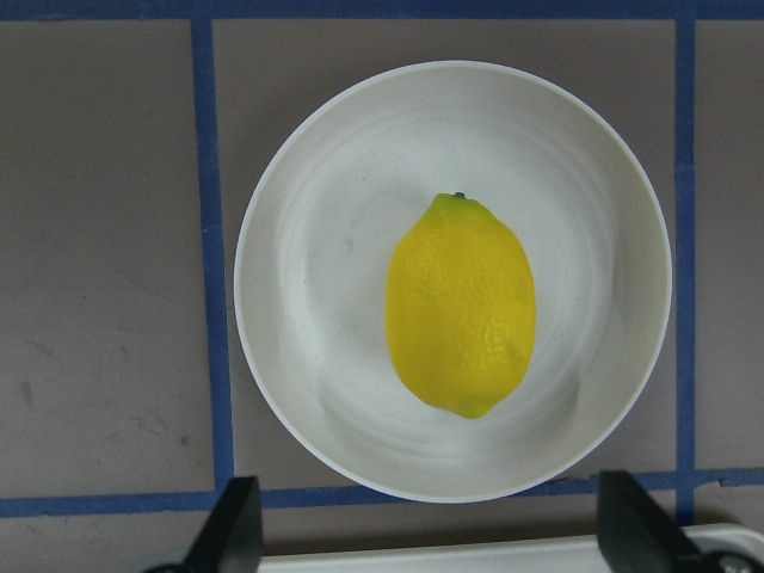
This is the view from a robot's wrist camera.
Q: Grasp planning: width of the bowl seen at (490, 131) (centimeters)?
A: Approx. 19.6 cm
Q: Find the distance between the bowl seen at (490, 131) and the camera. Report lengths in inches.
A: Approx. 10.3 in
